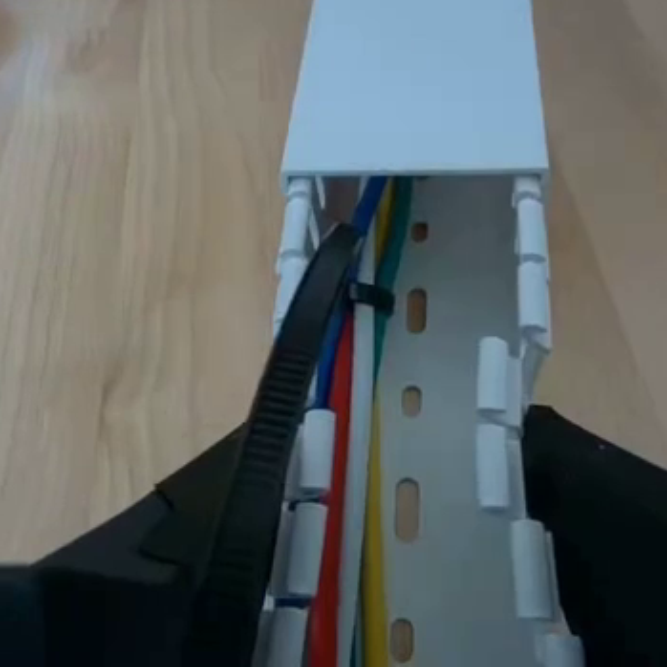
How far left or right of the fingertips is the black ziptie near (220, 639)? Left by 0.025 metres.
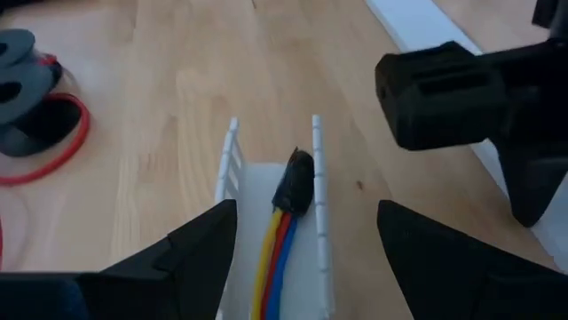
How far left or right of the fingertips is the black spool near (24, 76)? Left by 0.212 metres.
